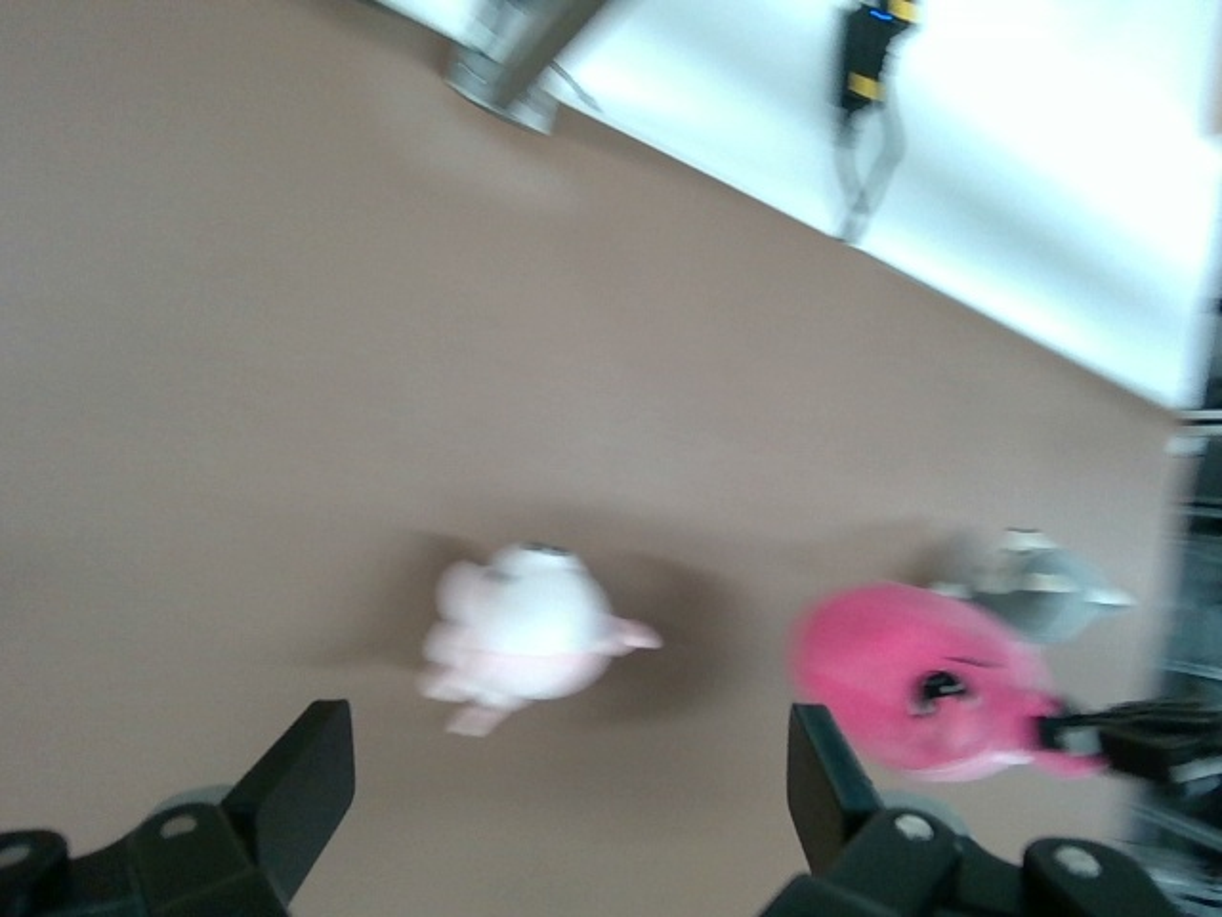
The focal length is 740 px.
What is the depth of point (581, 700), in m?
0.700
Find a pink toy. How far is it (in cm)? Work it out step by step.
Position in the image: (936, 692)
Opposite edges: (922, 779), (979, 610)
Size in pixels = sqrt((979 - 922)^2 + (779 - 610)^2) = 178 px
Actual size: about 13.0 cm
Distance from the camera = focal length * actual size / size in pixels = 740 * 13.0 / 178 = 54.0 cm
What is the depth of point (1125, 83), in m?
0.851
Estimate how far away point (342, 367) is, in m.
0.593
